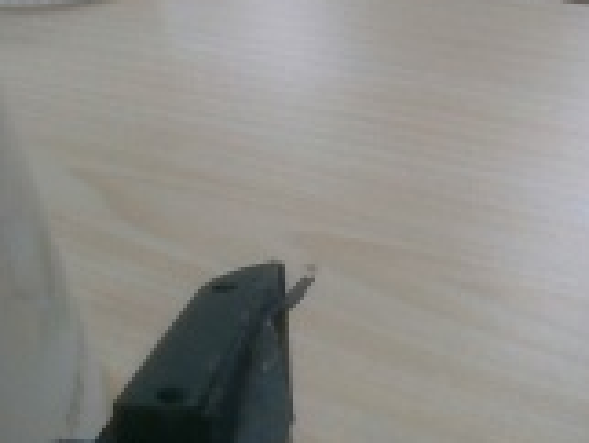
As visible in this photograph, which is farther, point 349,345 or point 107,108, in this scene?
point 107,108

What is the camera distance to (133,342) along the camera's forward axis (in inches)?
7.99

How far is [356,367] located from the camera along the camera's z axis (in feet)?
0.619

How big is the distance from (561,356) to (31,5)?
333mm

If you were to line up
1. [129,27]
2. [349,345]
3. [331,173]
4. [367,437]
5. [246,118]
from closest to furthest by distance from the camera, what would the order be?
1. [367,437]
2. [349,345]
3. [331,173]
4. [246,118]
5. [129,27]

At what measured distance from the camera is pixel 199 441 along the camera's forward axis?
0.068m

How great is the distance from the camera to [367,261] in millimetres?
224

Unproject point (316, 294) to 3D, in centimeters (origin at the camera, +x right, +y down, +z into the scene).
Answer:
(0.7, 2.0, 21.4)

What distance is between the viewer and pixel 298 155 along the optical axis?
28.0cm

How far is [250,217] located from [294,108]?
78 millimetres

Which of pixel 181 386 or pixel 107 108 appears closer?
pixel 181 386

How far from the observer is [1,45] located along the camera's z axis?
37.6cm

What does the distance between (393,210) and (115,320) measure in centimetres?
8.9

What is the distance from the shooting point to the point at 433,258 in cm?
22.4

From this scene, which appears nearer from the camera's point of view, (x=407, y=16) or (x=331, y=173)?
(x=331, y=173)

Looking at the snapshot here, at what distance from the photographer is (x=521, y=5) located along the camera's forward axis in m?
0.404

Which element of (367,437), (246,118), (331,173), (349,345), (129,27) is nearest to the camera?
(367,437)

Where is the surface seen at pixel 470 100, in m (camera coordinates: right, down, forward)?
(0.070, -0.047, 0.310)

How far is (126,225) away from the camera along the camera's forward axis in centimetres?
24.9

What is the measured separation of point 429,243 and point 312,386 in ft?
0.215

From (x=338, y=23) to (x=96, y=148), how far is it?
0.149 metres

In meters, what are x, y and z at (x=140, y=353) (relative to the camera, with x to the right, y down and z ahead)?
(-0.036, 0.032, 0.199)

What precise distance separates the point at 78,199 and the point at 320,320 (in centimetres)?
9.9
